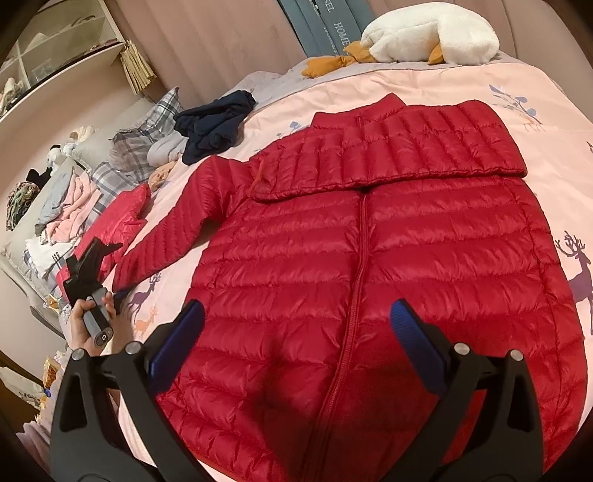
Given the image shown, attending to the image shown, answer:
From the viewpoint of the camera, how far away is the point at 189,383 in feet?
0.54

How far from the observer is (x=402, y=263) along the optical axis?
16.6cm

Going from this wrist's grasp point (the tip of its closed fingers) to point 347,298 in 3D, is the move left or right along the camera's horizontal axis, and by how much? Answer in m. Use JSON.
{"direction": "right", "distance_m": 0.036}

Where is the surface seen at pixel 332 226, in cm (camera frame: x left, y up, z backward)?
(-3.5, 0.9, -22.7)

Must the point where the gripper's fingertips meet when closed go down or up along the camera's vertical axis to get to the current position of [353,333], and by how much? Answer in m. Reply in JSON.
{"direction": "down", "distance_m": 0.028}

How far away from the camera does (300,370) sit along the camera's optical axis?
12.6 centimetres

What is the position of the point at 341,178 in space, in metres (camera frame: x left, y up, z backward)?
(-0.053, 0.067, -0.262)

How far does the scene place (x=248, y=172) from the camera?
1.240ft

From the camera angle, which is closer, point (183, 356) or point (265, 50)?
point (183, 356)

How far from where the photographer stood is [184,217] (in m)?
0.37

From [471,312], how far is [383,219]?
0.395ft

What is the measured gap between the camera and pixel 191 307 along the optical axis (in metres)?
0.10

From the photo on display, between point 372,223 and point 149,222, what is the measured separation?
621 mm

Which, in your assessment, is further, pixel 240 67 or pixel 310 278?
pixel 240 67

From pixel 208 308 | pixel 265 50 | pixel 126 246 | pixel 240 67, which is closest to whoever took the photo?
pixel 208 308

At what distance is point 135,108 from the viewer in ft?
3.80

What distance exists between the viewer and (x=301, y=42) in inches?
37.05

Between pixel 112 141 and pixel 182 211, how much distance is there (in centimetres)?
77.6

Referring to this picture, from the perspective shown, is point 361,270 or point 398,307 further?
point 361,270

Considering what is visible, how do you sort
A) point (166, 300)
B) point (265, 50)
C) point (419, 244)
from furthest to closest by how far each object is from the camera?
point (265, 50), point (166, 300), point (419, 244)

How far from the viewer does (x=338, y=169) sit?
0.27 meters

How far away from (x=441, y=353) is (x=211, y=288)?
0.24 meters

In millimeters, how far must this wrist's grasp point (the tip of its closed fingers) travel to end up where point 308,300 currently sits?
44

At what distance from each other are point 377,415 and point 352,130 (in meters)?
0.35

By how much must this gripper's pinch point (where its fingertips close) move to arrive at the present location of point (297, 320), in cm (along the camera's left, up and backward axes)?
(0.1, -2.7, -3.3)

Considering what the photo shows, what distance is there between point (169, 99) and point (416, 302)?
1.49m

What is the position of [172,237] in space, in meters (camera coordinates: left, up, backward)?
(0.235, -0.005, -0.383)
